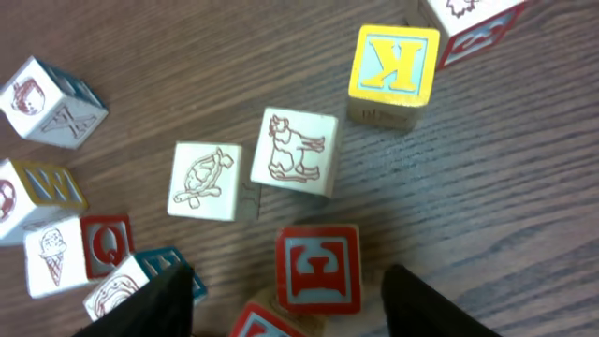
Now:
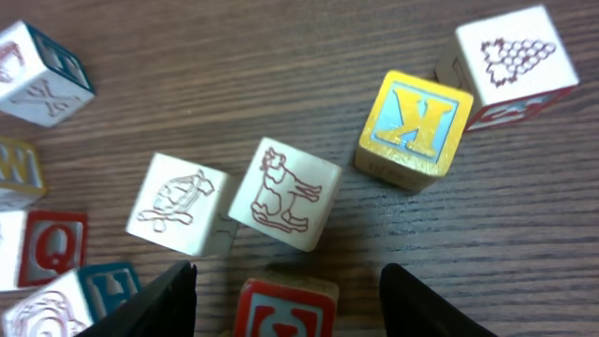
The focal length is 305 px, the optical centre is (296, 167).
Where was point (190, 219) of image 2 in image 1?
[219, 191]
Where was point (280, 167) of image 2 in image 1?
[285, 129]
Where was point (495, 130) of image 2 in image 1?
[470, 59]
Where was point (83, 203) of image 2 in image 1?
[122, 207]
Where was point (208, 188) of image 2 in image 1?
[228, 162]
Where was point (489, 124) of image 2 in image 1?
[463, 55]
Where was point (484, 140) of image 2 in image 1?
[461, 71]
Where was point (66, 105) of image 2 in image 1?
[86, 125]
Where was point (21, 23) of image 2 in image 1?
[33, 60]
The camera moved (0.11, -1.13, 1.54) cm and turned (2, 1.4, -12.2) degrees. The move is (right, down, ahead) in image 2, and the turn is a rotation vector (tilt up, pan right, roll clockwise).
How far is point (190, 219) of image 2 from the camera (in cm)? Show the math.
In image 1: (219, 191)
Lens distortion: small
Corrected for the turn = (219, 191) rotated by (-2, -1.4, 12.2) degrees = (206, 184)
Disparity in y = 184 - 219 = -35 px
Pixels from centre = 184 - 167 = 17 px
Depth = (focal length · move down - pixels from centre · move ahead) / disparity = (305 · (-1.13) - 17 · 1.54) / (-35) = (-344.65 - 26.18) / (-35) = -370.83 / (-35) = 10.6 cm
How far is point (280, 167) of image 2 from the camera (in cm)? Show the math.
In image 1: (285, 129)
Lens distortion: small
Corrected for the turn = (285, 129) rotated by (-2, -1.4, 12.2) degrees = (285, 137)
Disparity in y = 137 - 167 = -30 px
Pixels from centre = 137 - 167 = -30 px
Depth = (focal length · move down - pixels from centre · move ahead) / disparity = (305 · (-1.13) - (-30) · 1.54) / (-30) = (-344.65 - (-46.2)) / (-30) = -298.45 / (-30) = 9.9 cm
